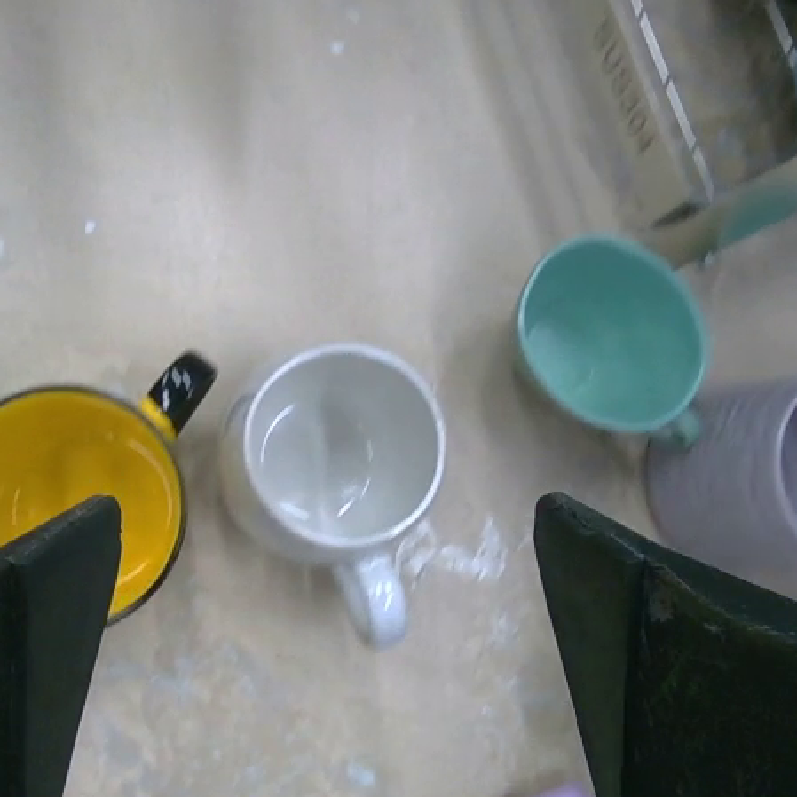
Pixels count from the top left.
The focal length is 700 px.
Check which is nearer my gripper tips — the teal cup located at column 609, row 334 or the white cup located at column 338, row 453.
A: the white cup
B: the teal cup
A
What forward distance along the gripper's axis separates the fingertips from the yellow cup located at column 47, row 490?
A: 2 in
B: 3 in
B
The yellow cup located at column 47, row 490, relative to the gripper: left side or right side?
A: left
B: right
A
